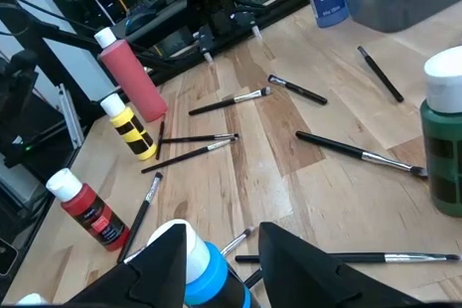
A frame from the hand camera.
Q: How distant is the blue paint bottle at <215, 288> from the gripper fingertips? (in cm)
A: 7.3 cm
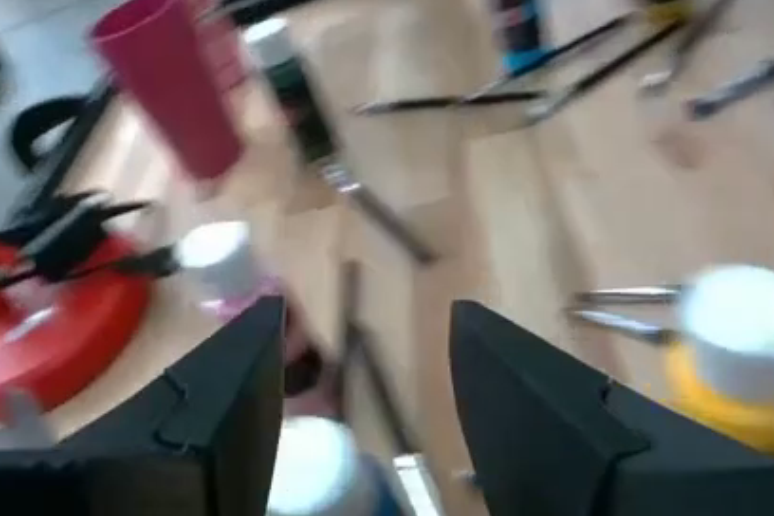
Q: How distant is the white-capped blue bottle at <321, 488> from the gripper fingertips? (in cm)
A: 6.5 cm
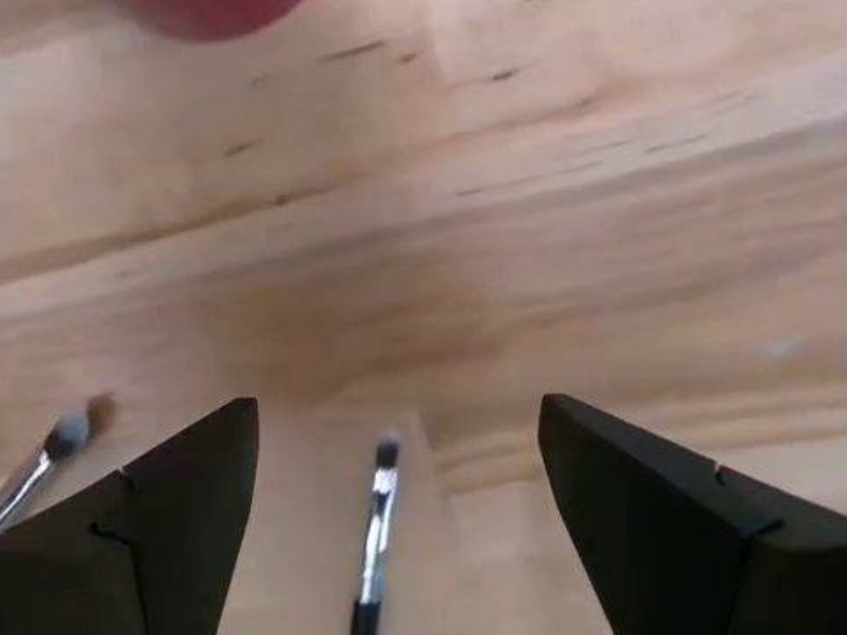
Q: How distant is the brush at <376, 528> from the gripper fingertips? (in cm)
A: 3.8 cm
